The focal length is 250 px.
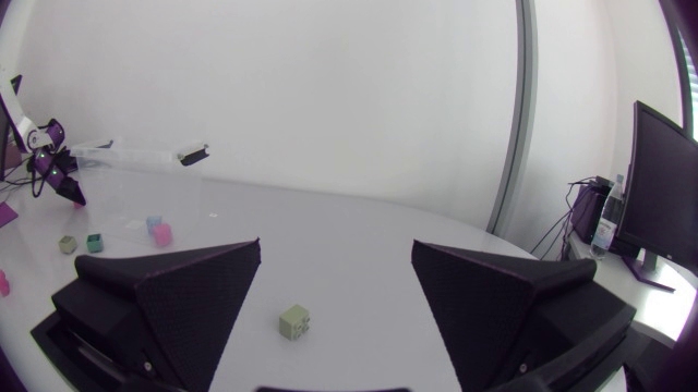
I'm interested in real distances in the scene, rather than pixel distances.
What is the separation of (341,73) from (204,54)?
0.47 metres

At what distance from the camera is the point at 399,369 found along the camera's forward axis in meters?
0.21

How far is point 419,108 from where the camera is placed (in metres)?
0.76

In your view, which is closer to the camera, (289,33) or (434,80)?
(289,33)

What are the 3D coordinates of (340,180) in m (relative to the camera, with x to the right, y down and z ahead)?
(0.005, -0.011, 0.809)

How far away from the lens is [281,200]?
0.69 metres

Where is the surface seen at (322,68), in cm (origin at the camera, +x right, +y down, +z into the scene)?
(-5.2, -35.6, 70.6)

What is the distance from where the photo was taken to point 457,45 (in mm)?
696

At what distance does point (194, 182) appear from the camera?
0.42m

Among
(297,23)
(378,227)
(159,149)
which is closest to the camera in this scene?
(159,149)

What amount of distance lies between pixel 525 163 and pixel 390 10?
632 millimetres

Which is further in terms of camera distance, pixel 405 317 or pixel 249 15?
pixel 249 15

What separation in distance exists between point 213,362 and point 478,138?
3.096 feet

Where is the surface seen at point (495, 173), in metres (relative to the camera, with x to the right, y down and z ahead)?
(0.613, -0.039, 0.836)

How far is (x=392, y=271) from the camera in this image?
0.42 m

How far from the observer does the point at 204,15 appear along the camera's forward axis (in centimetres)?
61.7

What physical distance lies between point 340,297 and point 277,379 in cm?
16.5

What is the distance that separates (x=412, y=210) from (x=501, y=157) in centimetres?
44.7

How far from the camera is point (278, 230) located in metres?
0.52

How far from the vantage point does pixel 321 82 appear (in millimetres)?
718

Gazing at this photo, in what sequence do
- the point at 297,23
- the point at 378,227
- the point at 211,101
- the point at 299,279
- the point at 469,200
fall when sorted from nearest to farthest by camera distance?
the point at 299,279, the point at 378,227, the point at 297,23, the point at 211,101, the point at 469,200

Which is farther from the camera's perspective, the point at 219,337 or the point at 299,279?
the point at 299,279

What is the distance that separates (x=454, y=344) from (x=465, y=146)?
0.86 metres
